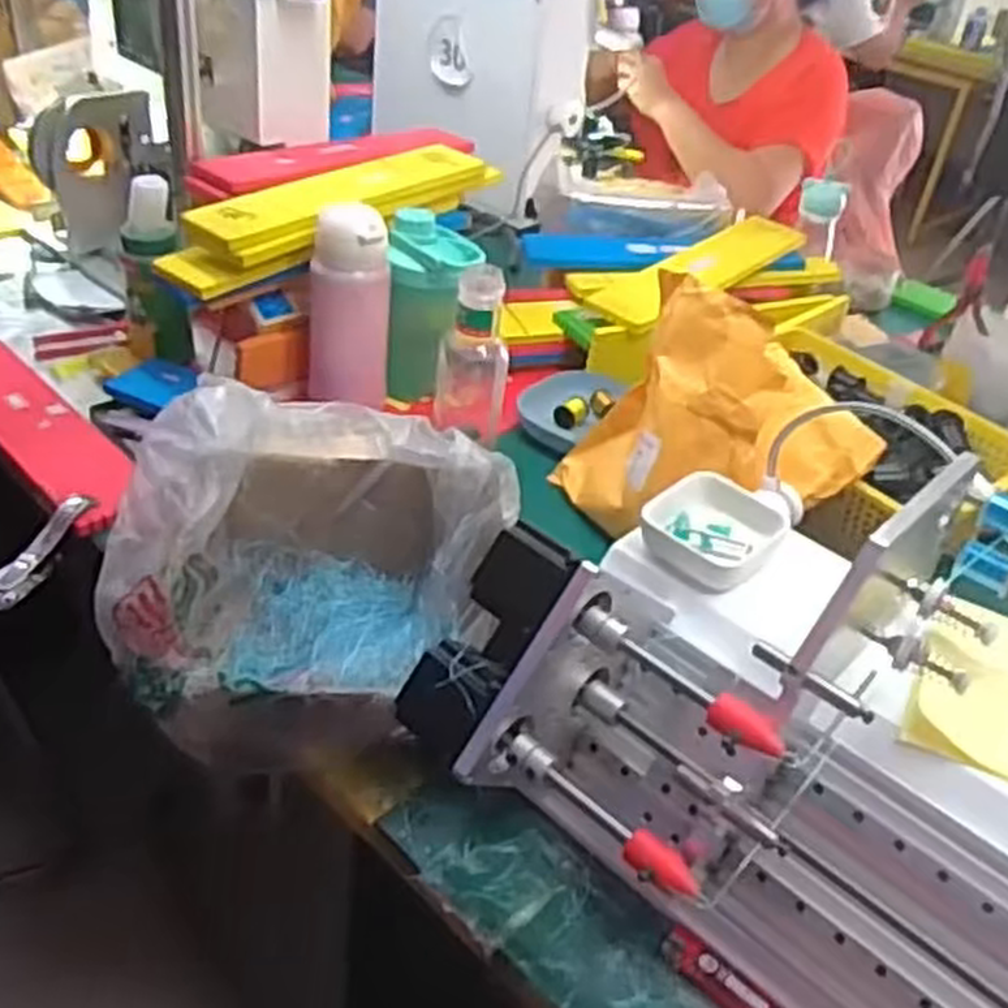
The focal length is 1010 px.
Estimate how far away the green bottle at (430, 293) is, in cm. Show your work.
Edge pixels: (414, 207), (413, 402)
True size ≈ 20.5 cm
Size in the image = sqrt((414 - 413)^2 + (402 - 207)^2) = 195 px
Distance = focal length * true size / size in the image = 1010 * 20.5 / 195 = 106.2 cm
